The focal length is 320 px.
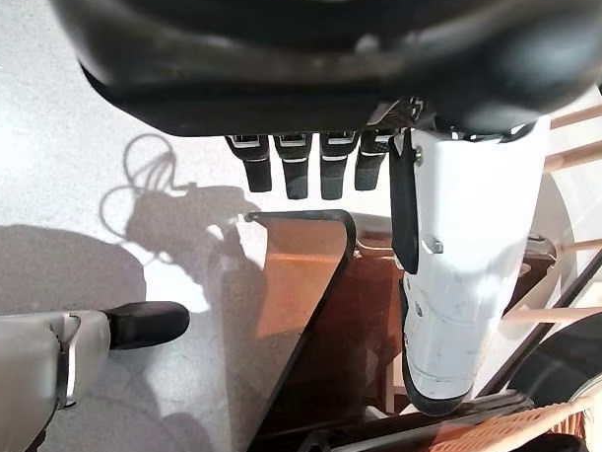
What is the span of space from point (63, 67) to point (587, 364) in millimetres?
869

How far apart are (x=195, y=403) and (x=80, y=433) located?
0.146 metres

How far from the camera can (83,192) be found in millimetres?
483

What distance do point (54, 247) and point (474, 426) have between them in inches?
22.17

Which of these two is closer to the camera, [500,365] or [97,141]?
[97,141]

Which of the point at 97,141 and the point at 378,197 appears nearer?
the point at 97,141

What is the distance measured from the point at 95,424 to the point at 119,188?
332 millimetres

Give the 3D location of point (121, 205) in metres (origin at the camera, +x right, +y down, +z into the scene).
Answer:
(-0.279, -0.032, 0.501)

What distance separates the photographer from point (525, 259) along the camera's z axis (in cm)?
34.1

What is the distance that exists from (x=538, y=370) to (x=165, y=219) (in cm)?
61.3

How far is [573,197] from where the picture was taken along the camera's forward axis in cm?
99.2

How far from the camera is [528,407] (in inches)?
13.36

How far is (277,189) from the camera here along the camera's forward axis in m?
0.612

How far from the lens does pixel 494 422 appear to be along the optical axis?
0.288 m

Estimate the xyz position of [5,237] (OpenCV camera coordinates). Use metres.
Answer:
(-0.400, 0.015, 0.439)

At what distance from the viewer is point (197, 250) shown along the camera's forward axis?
0.535 metres

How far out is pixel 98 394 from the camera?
1.466 feet

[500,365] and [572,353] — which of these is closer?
[572,353]

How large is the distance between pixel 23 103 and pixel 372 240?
0.551 meters

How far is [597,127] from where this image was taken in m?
1.082

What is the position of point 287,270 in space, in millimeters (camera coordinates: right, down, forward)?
(-26, 84, 595)
